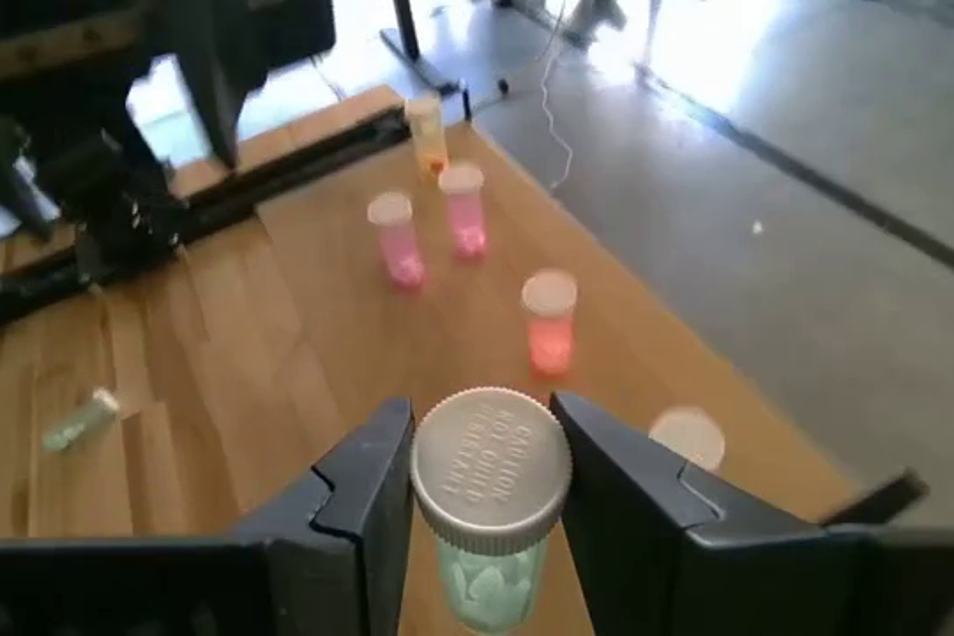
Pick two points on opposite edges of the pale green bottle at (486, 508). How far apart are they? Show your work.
Actual size ≈ 2.1 cm
Edge pixels: (414, 487), (551, 528)
Apparent size = √((551 - 414)² + (528 - 487)²) = 143 px
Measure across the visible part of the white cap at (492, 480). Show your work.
Actual size ≈ 2.6 cm
Edge pixels: (492, 389), (492, 553)
Apparent size = 553 - 389 = 164 px
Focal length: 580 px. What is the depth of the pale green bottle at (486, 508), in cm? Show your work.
Distance = focal length × actual size / apparent size = 580 × 2.1 / 143 = 8.5 cm
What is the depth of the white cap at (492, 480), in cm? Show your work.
Distance = focal length × actual size / apparent size = 580 × 2.6 / 164 = 9.2 cm
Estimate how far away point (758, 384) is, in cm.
133.0
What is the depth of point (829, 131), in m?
1.839
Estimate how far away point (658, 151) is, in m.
1.923
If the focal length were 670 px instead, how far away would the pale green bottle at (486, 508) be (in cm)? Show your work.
Distance = focal length × actual size / apparent size = 670 × 2.1 / 143 = 9.8 cm
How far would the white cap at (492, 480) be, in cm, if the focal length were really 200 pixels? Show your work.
Distance = focal length × actual size / apparent size = 200 × 2.6 / 164 = 3.2 cm
